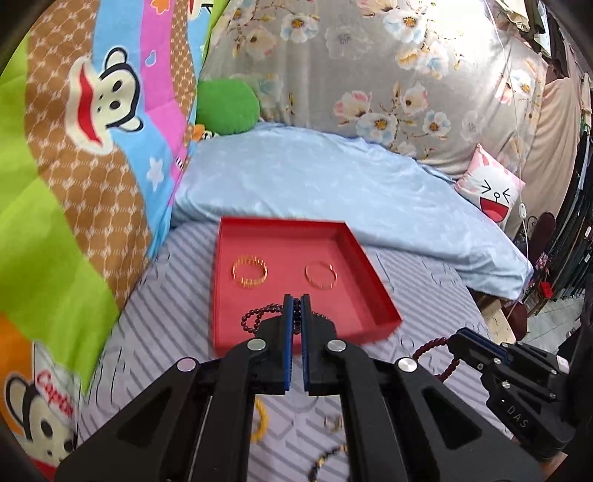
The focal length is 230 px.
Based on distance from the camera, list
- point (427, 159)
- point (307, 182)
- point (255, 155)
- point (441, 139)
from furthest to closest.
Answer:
point (427, 159) → point (441, 139) → point (255, 155) → point (307, 182)

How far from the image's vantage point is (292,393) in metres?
0.224

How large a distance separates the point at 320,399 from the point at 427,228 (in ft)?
1.692

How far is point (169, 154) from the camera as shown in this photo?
390 mm

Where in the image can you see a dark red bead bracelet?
(432, 358)

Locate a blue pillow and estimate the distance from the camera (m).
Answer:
(315, 185), 0.592 m

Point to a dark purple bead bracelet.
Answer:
(254, 315)

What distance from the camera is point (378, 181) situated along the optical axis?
730mm

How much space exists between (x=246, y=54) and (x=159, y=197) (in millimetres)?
904

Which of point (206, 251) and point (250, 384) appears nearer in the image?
point (250, 384)

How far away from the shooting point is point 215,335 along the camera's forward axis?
221 mm

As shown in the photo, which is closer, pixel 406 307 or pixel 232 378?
pixel 232 378

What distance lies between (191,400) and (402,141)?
1.335 m

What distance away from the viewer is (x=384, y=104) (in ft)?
3.074

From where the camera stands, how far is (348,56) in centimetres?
78.1

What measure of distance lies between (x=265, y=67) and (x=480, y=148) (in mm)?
1239

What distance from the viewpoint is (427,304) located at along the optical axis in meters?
0.371

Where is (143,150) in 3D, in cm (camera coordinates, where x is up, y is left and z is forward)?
(15.8, 26.4, 30.9)

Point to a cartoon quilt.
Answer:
(74, 185)

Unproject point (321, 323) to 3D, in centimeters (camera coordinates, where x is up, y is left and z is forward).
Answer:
(-3.6, -1.1, 9.5)

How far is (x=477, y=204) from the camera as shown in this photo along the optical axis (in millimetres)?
908

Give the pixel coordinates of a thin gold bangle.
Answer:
[321,275]

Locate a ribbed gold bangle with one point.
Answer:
(250, 271)
